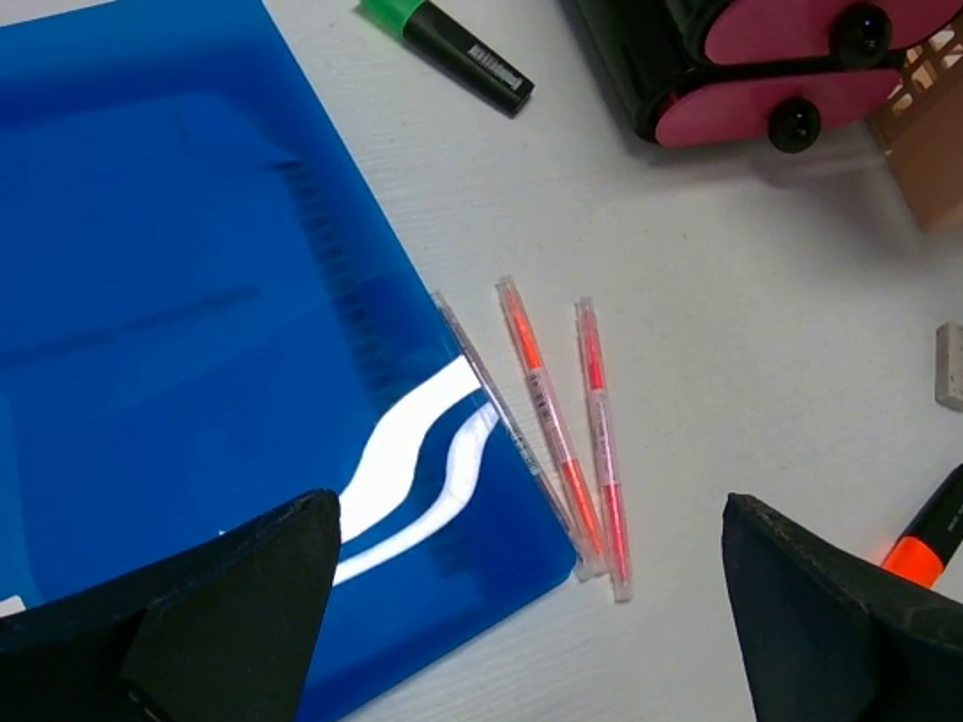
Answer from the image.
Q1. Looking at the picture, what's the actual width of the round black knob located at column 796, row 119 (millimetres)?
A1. 29 millimetres

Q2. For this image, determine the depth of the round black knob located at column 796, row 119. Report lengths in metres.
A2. 0.397 metres

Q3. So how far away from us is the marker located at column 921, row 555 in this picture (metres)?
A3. 0.366 metres

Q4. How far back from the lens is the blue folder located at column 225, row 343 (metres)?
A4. 0.284 metres

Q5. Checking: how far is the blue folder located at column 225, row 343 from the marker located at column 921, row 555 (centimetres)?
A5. 35.6 centimetres

